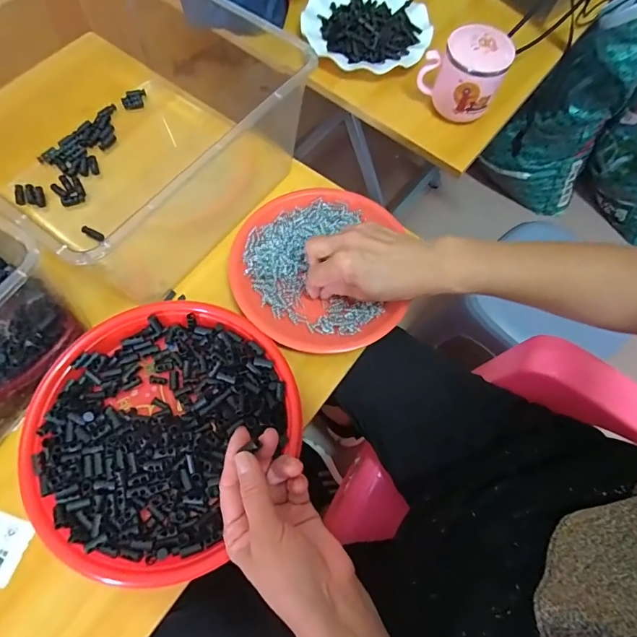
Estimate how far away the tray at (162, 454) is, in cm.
38.5
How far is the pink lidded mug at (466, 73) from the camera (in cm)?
52.7
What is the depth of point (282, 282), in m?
0.433
